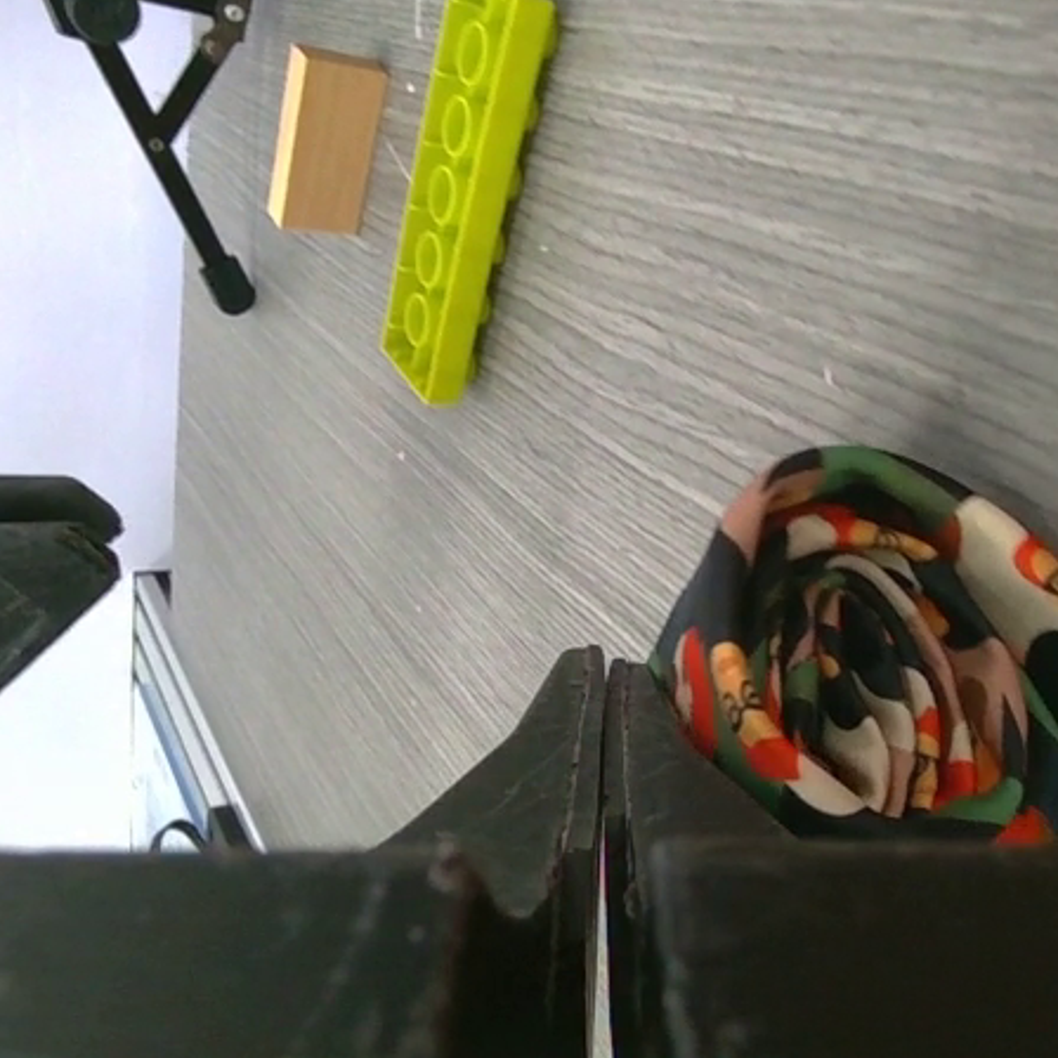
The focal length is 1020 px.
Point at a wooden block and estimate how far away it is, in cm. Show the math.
Pixel: (336, 86)
Edge pixels: (314, 231), (340, 55)
Apparent span = √((340 − 314)² + (231 − 55)²) = 178 px
Real span ≈ 5.0 cm
Depth = focal length × real span ÷ apparent span = 1020 × 5.0 ÷ 178 = 28.7 cm
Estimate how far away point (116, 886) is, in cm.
3.4
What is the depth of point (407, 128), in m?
0.28
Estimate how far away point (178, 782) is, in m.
0.57
